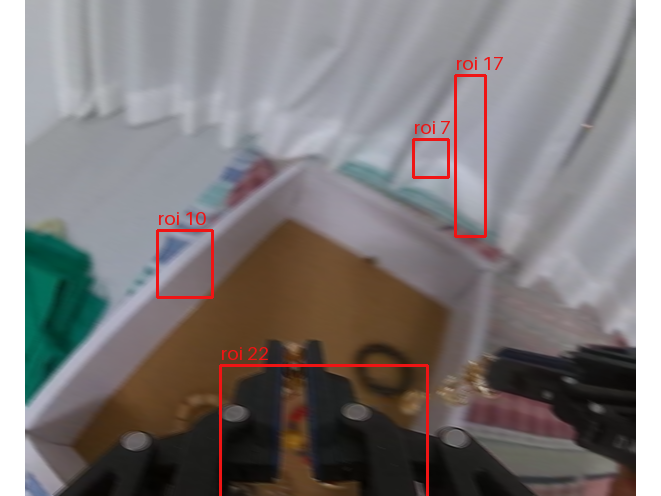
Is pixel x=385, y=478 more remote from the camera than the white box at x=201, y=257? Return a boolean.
false
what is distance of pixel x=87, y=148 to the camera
20.3 inches
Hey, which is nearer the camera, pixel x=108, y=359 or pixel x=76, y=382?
pixel x=76, y=382
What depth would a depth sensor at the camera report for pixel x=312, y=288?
16.1 inches
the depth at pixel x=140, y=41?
18.1 inches
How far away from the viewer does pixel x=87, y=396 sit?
8.1 inches
